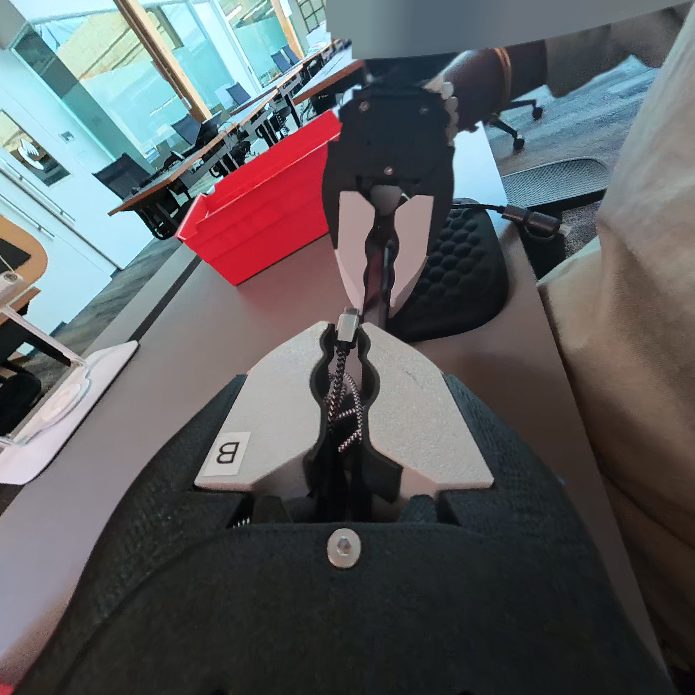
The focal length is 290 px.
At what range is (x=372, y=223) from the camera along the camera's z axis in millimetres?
214

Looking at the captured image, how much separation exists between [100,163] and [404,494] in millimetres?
6436

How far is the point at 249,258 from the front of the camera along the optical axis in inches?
17.03

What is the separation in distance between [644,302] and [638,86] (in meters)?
2.423

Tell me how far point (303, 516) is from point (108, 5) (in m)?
7.210

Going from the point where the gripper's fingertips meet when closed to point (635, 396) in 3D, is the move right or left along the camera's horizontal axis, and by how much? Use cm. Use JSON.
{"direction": "right", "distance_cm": 14.1}

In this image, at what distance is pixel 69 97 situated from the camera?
402.0cm

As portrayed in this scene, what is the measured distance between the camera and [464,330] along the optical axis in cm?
21.9

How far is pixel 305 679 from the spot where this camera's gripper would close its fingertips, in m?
0.119

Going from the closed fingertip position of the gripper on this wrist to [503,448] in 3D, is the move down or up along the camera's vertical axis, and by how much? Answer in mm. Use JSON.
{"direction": "down", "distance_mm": 34}

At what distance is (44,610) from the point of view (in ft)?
0.738

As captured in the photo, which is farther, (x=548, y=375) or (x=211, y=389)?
(x=211, y=389)

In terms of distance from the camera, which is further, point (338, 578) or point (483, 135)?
point (483, 135)

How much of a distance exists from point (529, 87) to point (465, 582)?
34.9 cm

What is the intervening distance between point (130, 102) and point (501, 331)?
643.7 centimetres

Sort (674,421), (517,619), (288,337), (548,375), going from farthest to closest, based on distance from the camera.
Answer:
1. (288,337)
2. (548,375)
3. (674,421)
4. (517,619)

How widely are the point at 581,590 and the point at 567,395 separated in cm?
14.4

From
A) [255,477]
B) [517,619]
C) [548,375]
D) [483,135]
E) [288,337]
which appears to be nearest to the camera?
[517,619]

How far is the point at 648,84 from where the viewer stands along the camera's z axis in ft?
5.006

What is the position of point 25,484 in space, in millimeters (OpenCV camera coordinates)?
(-393, 167, 356)

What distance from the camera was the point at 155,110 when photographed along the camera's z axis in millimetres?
4620

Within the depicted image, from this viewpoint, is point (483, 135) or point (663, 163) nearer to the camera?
point (663, 163)

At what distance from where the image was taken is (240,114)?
126.95 inches

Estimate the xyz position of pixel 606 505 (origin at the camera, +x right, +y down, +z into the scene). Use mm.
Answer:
(115, 70, 129)

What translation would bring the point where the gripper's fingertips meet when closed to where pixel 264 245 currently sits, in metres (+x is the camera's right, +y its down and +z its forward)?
(-0.120, -0.138, 0.279)

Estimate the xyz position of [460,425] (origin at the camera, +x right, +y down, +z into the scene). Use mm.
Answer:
(30, 20, 77)

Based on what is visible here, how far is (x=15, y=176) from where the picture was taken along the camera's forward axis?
3.546 m
